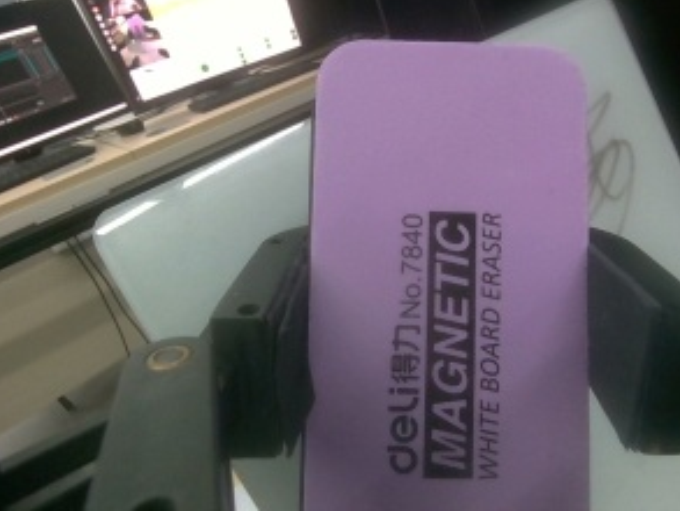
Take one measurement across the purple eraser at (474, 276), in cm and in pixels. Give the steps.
Actual size ≈ 4.5 cm
Edges: (312, 276), (583, 276)
Size in the image = 583 - 312 = 271 px
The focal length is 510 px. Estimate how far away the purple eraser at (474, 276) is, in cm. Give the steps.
Distance = focal length × actual size / size in the image = 510 × 4.5 / 271 = 8.5 cm
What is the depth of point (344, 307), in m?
0.08
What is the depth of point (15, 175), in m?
1.34
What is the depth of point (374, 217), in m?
0.08
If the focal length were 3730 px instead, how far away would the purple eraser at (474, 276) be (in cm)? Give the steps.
Distance = focal length × actual size / size in the image = 3730 × 4.5 / 271 = 61.9 cm
